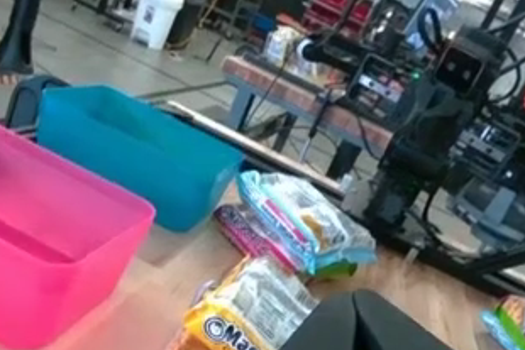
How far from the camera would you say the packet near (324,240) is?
About 51.2 cm.

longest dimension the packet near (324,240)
About 14.1 cm.

